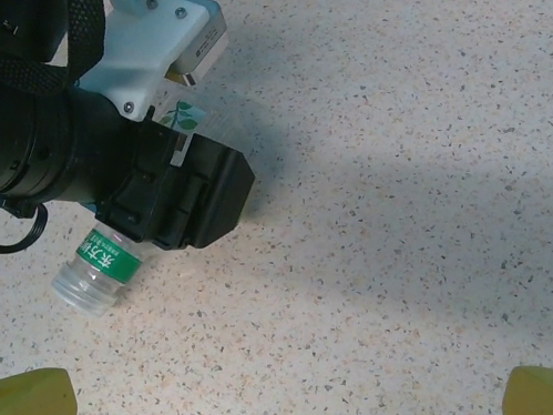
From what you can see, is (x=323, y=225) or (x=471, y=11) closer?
(x=323, y=225)

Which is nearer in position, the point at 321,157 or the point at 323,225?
the point at 323,225

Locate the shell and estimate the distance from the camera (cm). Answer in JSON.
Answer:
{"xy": [157, 47], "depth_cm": 21.7}

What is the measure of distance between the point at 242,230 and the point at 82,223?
0.134 m

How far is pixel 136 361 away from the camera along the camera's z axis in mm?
285

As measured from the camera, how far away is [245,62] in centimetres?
37.6

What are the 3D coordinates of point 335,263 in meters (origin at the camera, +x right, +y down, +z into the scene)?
(0.038, 0.037, 0.282)

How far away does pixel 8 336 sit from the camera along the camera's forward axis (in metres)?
0.316

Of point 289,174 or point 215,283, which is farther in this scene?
point 289,174

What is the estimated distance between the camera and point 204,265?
11.95 inches

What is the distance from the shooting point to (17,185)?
182 mm

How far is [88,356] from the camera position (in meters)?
0.294

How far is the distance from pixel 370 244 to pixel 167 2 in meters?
0.182

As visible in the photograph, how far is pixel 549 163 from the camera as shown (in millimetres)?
277

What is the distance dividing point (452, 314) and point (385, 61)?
0.200m

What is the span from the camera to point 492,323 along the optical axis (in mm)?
245

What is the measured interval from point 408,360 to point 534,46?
244mm

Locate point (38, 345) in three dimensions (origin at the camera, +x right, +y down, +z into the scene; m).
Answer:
(-0.172, 0.099, 0.307)
